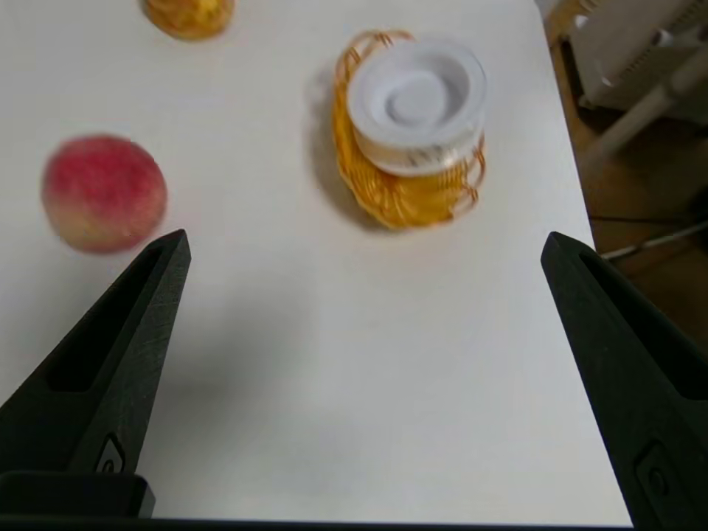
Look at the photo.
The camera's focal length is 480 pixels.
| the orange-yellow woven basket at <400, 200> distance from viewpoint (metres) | 0.359 |
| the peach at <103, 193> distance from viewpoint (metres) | 0.270 |
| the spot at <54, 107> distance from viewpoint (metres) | 0.358 |
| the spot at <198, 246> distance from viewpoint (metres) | 0.343 |
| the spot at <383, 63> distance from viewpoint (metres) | 0.377 |
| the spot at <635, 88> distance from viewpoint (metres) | 1.481 |
